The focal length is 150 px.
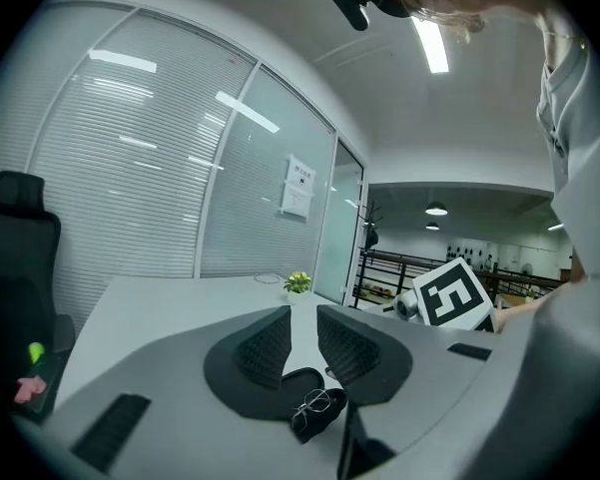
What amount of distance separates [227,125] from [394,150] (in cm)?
246.9

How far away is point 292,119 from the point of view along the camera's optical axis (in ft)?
3.400

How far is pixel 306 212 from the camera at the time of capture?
1.309 metres

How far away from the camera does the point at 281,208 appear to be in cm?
110.7

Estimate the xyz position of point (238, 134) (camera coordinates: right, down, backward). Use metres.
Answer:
(-0.390, -0.659, -0.781)

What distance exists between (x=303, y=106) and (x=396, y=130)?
76.71 inches

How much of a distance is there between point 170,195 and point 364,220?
222.8 centimetres

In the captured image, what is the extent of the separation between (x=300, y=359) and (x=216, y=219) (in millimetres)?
793

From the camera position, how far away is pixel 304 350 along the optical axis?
394 millimetres

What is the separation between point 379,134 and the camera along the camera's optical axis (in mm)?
2153

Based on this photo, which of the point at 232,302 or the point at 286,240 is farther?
the point at 286,240

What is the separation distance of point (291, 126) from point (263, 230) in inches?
34.48

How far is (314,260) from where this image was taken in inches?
58.60

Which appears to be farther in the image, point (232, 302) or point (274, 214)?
point (274, 214)

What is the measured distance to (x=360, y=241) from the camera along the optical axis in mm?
2161

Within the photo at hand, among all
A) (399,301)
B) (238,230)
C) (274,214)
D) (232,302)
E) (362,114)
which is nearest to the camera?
(399,301)

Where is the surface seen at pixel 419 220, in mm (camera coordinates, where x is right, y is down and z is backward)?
(2406, -382, -2537)

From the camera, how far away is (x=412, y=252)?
257.6 cm

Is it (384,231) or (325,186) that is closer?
(325,186)

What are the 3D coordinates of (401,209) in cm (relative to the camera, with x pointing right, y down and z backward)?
(215.7, -64.1, -279.0)

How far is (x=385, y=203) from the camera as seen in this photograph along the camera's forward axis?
9.170 feet

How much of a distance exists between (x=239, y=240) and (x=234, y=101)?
3.005ft

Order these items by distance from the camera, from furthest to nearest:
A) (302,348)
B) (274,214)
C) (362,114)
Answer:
(362,114) > (274,214) > (302,348)
